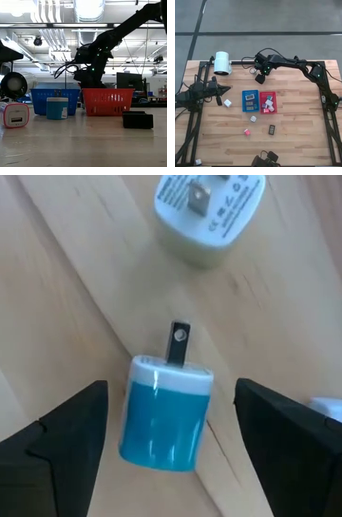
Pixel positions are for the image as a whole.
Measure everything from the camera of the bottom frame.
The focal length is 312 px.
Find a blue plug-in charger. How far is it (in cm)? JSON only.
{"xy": [164, 411], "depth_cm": 10.5}
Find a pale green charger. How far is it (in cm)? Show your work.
Pixel: (212, 213)
Edge pixels: (158, 221), (249, 221)
Apparent size = 249 - 158 = 91 px
True size ≈ 2.8 cm
Depth = focal length × true size / apparent size = 312 × 2.8 / 91 = 9.6 cm
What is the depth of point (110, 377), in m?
0.14
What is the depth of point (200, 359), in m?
0.13
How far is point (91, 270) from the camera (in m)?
0.13
